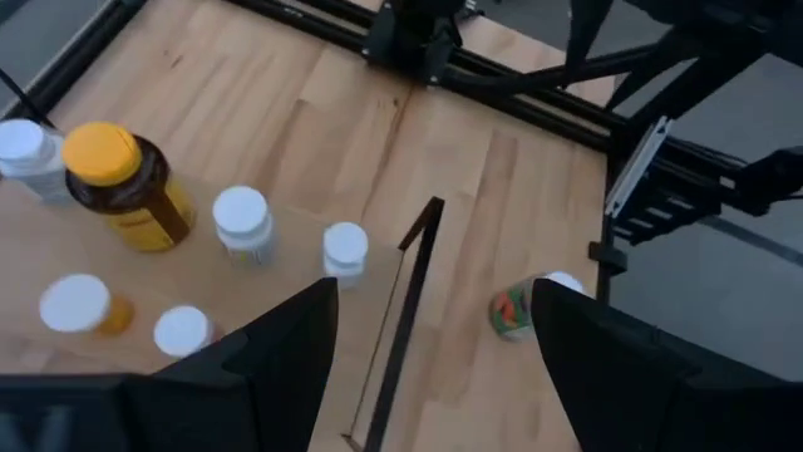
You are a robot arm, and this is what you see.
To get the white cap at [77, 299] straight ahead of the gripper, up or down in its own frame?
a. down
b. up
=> a
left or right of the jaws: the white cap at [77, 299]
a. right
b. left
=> b
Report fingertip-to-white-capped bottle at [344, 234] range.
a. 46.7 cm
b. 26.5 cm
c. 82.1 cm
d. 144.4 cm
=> b
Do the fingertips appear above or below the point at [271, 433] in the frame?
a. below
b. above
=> b
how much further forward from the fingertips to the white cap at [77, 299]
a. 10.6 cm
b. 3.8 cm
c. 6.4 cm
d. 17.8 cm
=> d
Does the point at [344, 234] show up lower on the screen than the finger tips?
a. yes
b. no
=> b
